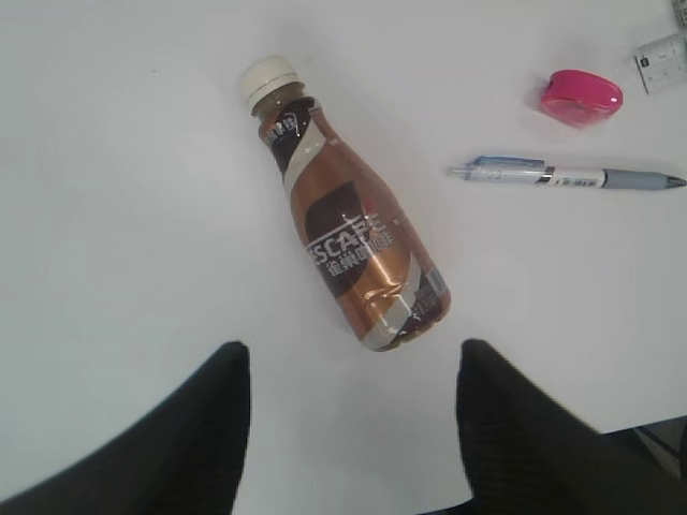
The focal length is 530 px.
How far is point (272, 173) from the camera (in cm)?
31.8
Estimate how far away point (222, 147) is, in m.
0.316
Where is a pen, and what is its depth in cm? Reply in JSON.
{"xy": [487, 168], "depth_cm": 31.7}
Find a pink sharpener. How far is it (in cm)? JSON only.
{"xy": [581, 99], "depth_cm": 29.8}
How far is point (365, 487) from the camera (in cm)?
32.7
